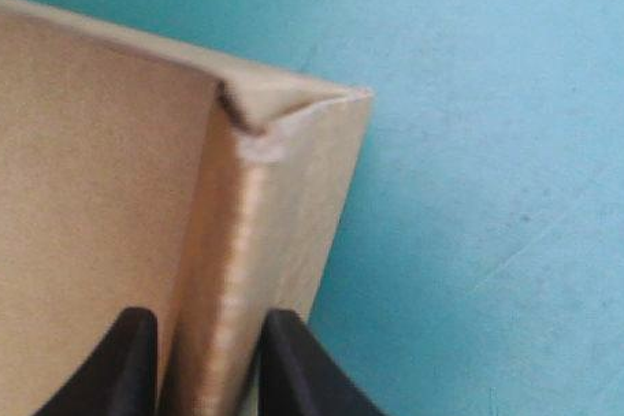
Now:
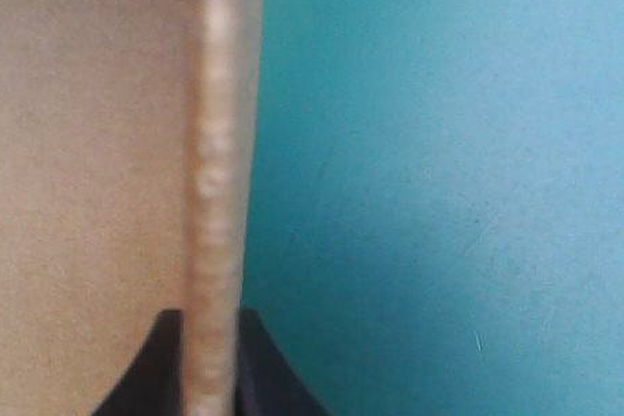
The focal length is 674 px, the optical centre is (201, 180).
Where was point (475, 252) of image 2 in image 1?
[511, 269]
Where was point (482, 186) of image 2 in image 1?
[540, 163]
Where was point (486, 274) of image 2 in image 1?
[523, 306]
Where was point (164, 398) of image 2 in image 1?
on the gripper
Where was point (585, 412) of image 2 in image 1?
out of view
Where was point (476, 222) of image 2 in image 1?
[521, 221]
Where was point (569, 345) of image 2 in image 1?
out of view
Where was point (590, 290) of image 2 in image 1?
out of view
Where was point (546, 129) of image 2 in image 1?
out of view
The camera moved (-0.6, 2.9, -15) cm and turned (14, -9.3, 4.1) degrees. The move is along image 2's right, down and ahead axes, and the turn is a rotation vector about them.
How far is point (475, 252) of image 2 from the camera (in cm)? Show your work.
In image 1: (511, 269)
Lens distortion: small
Without the rotation = (511, 269) rotated by (-14, 9.3, -4.1) degrees = (696, 433)
Shift in x = 696 − 475 = 221 px
Pixels from centre = 696 − 201 = 495 px
Depth = (focal length × move right − pixels from centre × move ahead) ÷ shift = (674 × (-0.6) − 495 × (-15)) ÷ 221 = (-404.4 − (-7425)) ÷ 221 = 7020.6 ÷ 221 = 31.8 cm
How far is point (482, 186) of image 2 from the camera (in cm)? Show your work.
In image 1: (540, 163)
Lens distortion: small
Without the rotation = (540, 163) rotated by (-14, 9.3, -4.1) degrees = (704, 305)
Shift in x = 704 − 482 = 222 px
Pixels from centre = 704 − 201 = 503 px
Depth = (focal length × move right − pixels from centre × move ahead) ÷ shift = (674 × (-0.6) − 503 × (-15)) ÷ 222 = (-404.4 − (-7545)) ÷ 222 = 7140.6 ÷ 222 = 32.2 cm
